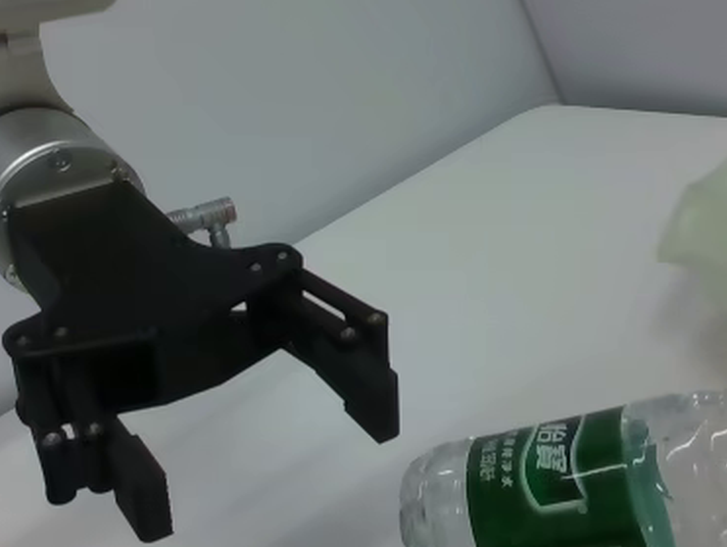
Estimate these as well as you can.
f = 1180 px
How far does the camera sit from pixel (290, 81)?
About 89.9 cm.
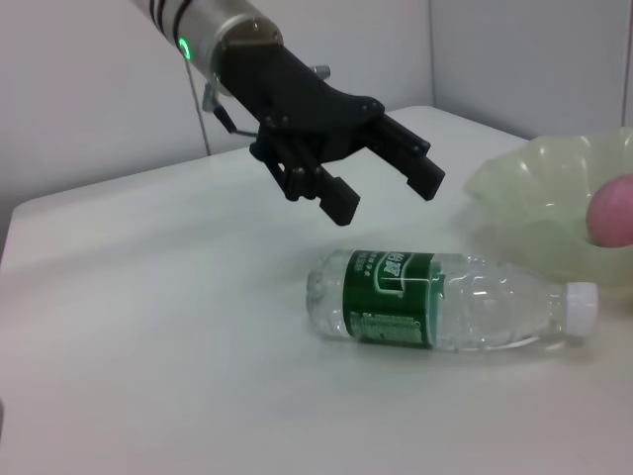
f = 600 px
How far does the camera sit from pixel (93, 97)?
About 78.2 cm.
